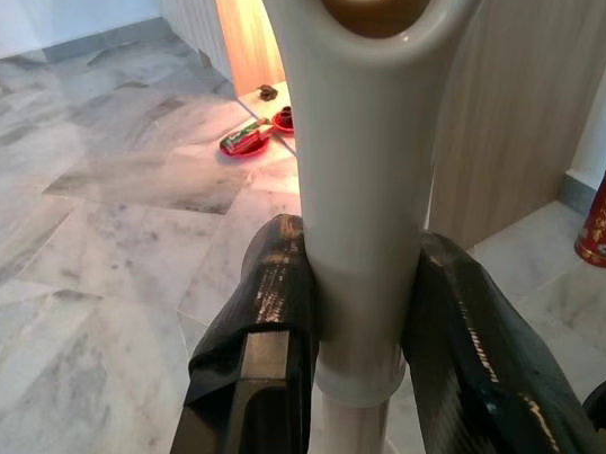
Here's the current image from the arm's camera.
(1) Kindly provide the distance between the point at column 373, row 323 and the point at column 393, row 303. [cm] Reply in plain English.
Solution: Straight-line distance, the point at column 373, row 323 to the point at column 393, row 303: 0.5 cm.
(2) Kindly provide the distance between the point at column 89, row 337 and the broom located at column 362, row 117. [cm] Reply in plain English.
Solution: Straight-line distance, the point at column 89, row 337 to the broom located at column 362, row 117: 108.9 cm.
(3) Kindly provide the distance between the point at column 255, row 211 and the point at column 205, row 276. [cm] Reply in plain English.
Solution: Straight-line distance, the point at column 255, row 211 to the point at column 205, row 276: 24.4 cm.
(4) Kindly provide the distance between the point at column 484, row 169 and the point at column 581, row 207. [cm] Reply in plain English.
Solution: Straight-line distance, the point at column 484, row 169 to the point at column 581, row 207: 37.6 cm.
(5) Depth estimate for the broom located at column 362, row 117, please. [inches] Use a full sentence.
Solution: The broom located at column 362, row 117 lies at roughly 2.3 in from the camera.
